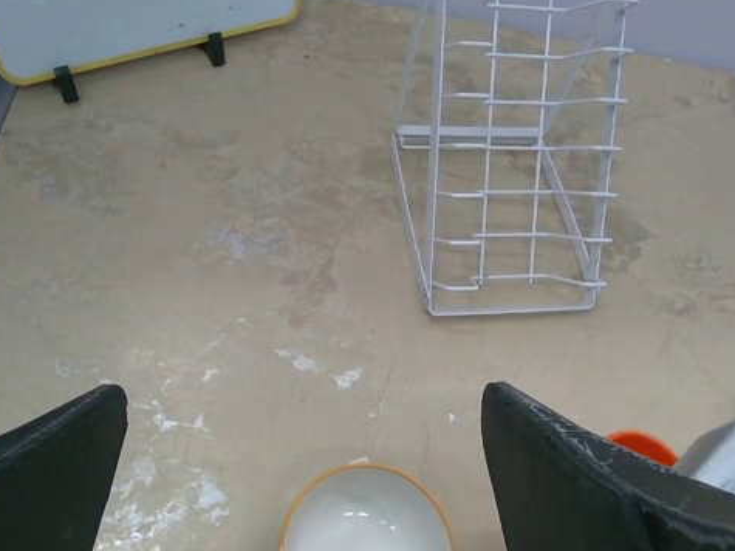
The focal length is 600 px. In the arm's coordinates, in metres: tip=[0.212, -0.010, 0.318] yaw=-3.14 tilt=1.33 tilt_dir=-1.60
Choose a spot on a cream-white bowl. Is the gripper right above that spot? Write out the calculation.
Cream-white bowl: pixel (364, 542)
Where the gripper would land: (254, 539)
Gap right in the picture: about 0.074 m
Gap up in the picture: about -0.002 m
Picture right, in the arm's axes = (cos(yaw), sin(yaw)) = (cos(-3.14), sin(-3.14)) = (-1.000, -0.002)
Picture up, in the arm's axes = (-sin(yaw), cos(yaw)) = (0.002, -1.000)
Move = gap right * picture right + gap up * picture up = 0.074 * (-1.000, -0.002) + (-0.002) * (0.002, -1.000) = (-0.074, 0.002) m
Goal = tip + move = (0.212, -0.010) + (-0.074, 0.002) = (0.138, -0.008) m
Distance to move = sqrt((-0.074)^2 + 0.002^2) = 0.074 m
Lined up (within 0.02 m)? 0.074 >= 0.02, so no
